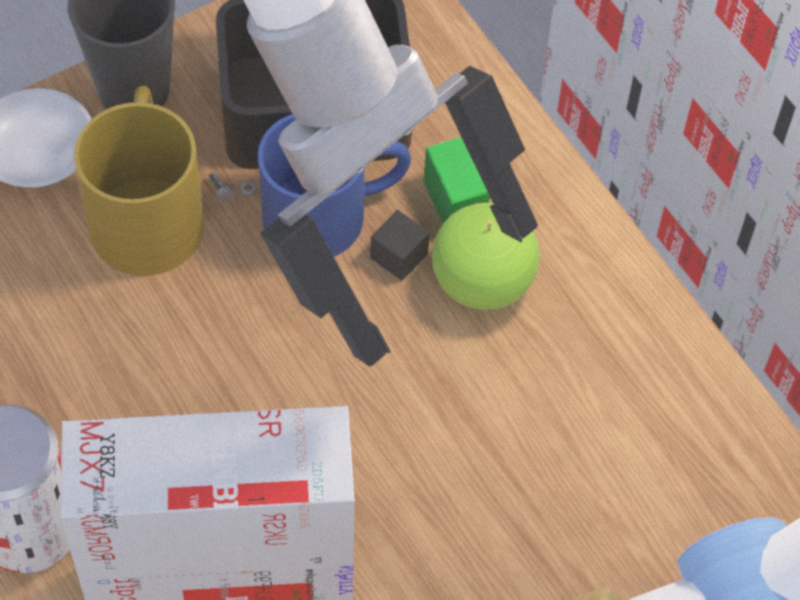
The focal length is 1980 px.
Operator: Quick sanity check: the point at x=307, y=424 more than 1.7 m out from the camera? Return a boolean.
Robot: False
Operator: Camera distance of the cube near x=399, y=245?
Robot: About 1.40 m.
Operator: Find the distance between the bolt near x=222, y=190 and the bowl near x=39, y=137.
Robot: About 0.15 m.
